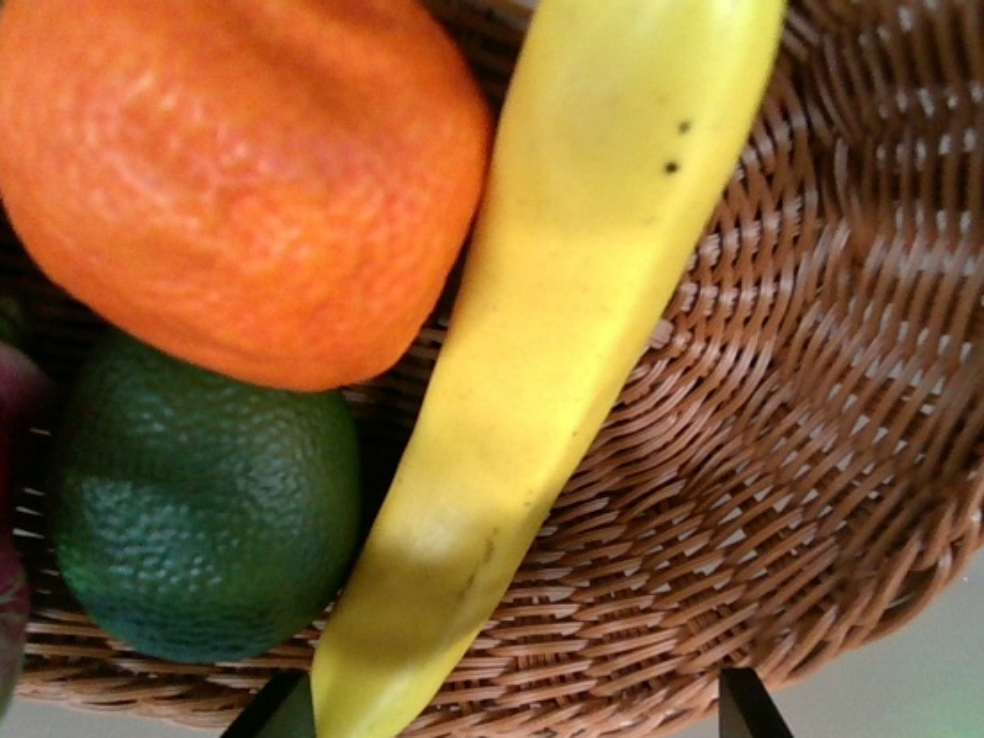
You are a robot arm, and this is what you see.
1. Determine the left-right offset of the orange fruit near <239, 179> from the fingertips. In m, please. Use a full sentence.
The side offset from the fingertips to the orange fruit near <239, 179> works out to 0.032 m to the left.
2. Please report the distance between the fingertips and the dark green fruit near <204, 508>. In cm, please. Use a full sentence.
From the end effector fingertips to the dark green fruit near <204, 508> it is 8.0 cm.
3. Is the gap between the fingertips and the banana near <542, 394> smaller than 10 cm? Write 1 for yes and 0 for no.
1
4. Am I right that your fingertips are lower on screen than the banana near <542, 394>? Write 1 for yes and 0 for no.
1.
